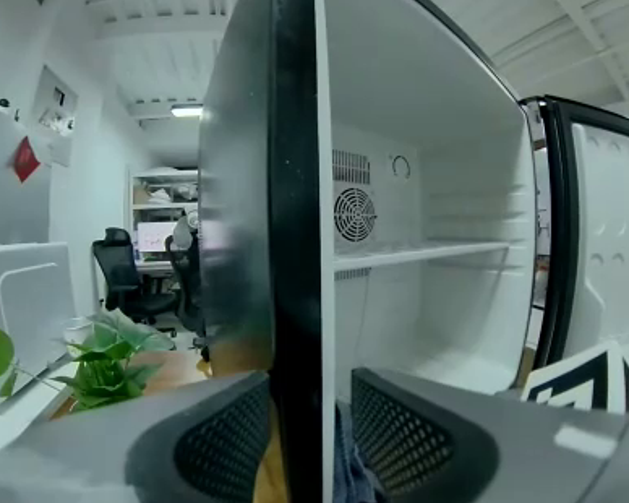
The camera depth at the spot at pixel (196, 276) is 1.5 meters.
From where the picture was taken, the fridge wall at pixel (294, 231) is about 0.1 meters away.
The camera is separated from the spot at pixel (138, 177) by 2.8 meters.
